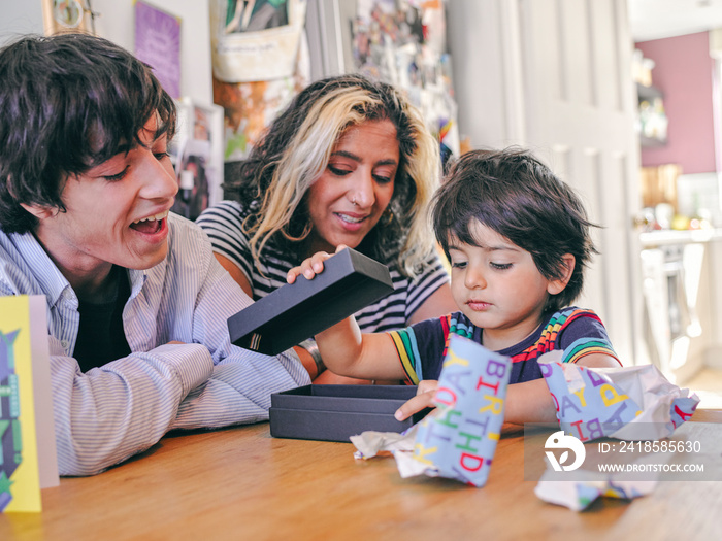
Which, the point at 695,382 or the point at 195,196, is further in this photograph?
the point at 695,382

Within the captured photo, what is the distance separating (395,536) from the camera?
0.52 metres

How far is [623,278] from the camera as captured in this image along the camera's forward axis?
3090 millimetres

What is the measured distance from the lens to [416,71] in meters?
2.47

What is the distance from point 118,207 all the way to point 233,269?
51 centimetres

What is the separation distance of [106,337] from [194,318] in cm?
13

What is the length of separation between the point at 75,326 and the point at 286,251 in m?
0.58

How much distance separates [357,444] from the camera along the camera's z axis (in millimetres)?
755

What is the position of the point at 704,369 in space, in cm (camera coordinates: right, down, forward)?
(248, 71, 485)

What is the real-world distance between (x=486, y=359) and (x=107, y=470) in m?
0.46

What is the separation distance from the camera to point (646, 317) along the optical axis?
3.57 m

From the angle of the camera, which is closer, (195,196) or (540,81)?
(195,196)

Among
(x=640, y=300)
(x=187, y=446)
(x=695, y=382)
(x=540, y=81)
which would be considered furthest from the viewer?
(x=695, y=382)

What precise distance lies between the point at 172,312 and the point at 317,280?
38 centimetres

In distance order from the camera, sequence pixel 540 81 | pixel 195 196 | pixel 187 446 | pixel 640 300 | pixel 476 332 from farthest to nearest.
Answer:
pixel 640 300
pixel 540 81
pixel 195 196
pixel 476 332
pixel 187 446

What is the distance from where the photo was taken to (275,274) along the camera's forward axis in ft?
4.82

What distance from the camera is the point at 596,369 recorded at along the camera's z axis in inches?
30.4

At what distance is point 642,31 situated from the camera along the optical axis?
5.41 metres

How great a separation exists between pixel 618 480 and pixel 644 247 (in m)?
3.59

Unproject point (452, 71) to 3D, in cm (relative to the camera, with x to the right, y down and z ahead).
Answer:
(38, -84, 284)

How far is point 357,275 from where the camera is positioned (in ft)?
2.77

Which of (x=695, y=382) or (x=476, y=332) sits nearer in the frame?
(x=476, y=332)

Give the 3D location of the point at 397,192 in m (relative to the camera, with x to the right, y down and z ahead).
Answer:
(0.09, -0.18, 1.58)
